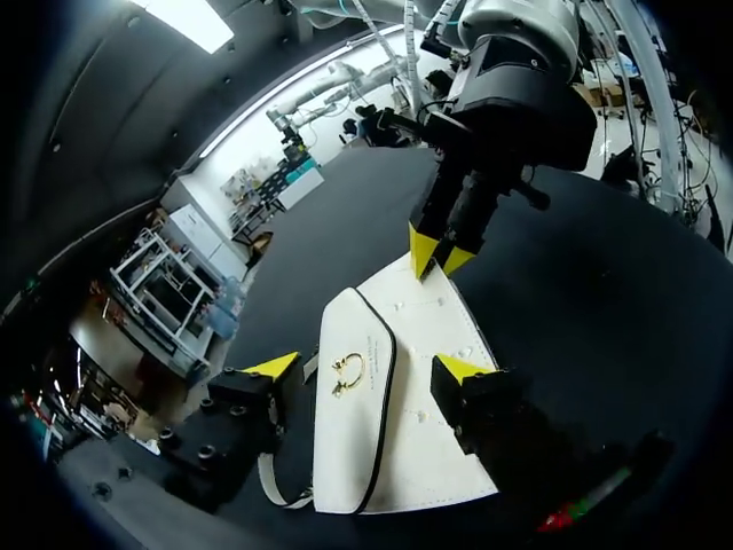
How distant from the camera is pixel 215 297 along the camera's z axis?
325.6 cm

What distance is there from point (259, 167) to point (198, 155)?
1.703 metres

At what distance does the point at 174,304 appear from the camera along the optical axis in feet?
9.548

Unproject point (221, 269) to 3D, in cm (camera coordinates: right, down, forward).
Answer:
(-297.4, -5.5, 435.8)

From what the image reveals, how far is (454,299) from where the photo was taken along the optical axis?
0.153 m

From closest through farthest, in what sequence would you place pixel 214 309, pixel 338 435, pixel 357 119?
pixel 338 435 → pixel 214 309 → pixel 357 119

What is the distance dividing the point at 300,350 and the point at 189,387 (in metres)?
3.779

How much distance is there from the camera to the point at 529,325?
0.158 meters

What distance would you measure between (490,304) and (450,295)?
0.224 ft

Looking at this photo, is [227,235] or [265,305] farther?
[227,235]

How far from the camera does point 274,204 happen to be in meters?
5.106

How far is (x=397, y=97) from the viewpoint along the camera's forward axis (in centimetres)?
427.5

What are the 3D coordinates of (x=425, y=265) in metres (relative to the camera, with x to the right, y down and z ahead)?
(0.045, -0.006, 0.182)

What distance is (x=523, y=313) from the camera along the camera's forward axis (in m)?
0.169

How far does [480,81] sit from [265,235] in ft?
18.999

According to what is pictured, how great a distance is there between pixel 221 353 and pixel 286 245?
9.376ft

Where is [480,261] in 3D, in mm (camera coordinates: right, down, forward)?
(122, -11, 240)

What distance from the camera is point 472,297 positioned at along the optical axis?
21.6 centimetres

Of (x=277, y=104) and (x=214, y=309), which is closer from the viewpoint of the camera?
(x=277, y=104)

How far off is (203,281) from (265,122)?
383.4 cm

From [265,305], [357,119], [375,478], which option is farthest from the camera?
[357,119]

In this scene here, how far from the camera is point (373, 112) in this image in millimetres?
3903

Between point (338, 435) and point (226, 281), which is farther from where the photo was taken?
point (226, 281)
